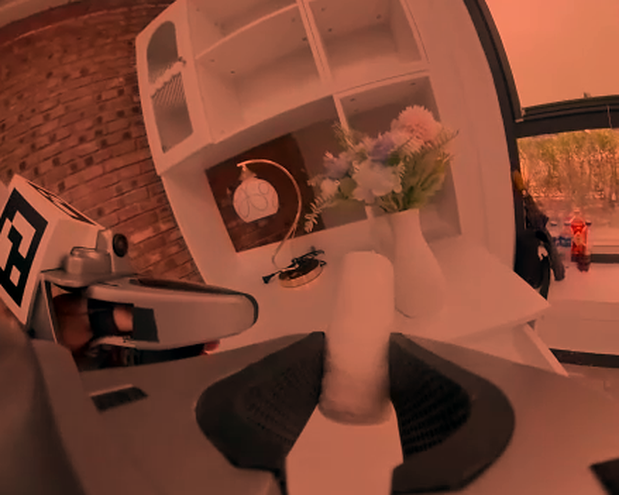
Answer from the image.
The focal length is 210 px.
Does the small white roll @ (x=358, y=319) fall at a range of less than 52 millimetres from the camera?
no
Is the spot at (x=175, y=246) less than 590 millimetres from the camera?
no
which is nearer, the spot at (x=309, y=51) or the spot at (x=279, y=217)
the spot at (x=309, y=51)
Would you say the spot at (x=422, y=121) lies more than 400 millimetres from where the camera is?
no
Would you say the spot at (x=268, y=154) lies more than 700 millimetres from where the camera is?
yes
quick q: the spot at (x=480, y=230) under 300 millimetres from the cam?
no
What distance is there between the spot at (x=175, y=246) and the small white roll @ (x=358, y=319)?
1161 millimetres
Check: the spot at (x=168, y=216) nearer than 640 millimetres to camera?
no
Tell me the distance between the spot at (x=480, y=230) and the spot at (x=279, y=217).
1098 millimetres
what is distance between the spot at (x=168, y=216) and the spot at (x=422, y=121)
1149 millimetres
